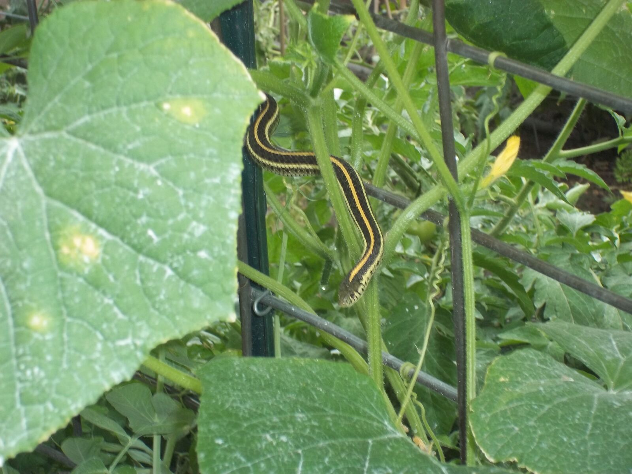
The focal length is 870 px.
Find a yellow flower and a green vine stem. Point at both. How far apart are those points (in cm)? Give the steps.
Yellow flower: at (503, 161), depth ≈ 66.8 cm
Green vine stem: at (468, 325), depth ≈ 63.5 cm
Gap in the image plane ≈ 12.7 cm
Depth gap = 66.8 - 63.5 = 3.3 cm
Total distance = √(gap in the image plane² + depth gap²) = √(12.7² + 3.3²) = 13.1 cm
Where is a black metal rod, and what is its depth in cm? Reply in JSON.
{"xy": [352, 341], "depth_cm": 70.2}
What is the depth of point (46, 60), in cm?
51.4
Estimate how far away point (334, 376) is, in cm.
61.1
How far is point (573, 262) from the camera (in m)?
0.861
